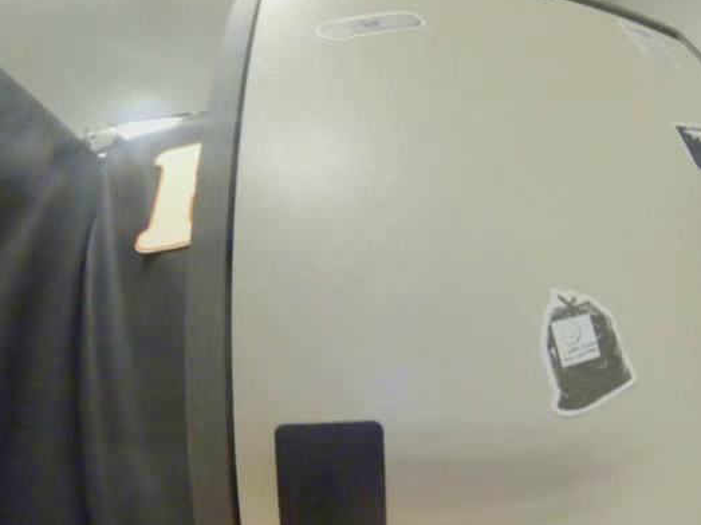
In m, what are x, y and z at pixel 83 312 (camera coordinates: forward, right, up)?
(0.729, -0.508, -0.081)

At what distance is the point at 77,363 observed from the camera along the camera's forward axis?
668 millimetres

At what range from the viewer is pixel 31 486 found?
1.566ft

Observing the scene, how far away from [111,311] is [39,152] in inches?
17.74

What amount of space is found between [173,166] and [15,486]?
80.8 centimetres

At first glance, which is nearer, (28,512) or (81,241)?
(28,512)

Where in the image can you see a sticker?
(585, 351)

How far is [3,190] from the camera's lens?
638 millimetres

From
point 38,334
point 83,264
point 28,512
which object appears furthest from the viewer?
point 83,264

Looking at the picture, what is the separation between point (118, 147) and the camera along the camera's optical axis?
3.264ft

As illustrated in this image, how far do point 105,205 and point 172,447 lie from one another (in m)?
0.62

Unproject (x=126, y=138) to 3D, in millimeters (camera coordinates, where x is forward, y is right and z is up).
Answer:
(1010, -565, 406)

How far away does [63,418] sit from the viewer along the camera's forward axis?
0.59 metres

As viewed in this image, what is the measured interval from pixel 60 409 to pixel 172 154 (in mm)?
679

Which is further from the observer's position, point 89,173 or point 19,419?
point 89,173

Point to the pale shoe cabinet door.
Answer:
(495, 267)

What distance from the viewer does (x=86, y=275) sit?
77.5cm

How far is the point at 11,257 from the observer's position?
0.62 metres

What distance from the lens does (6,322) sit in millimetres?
575
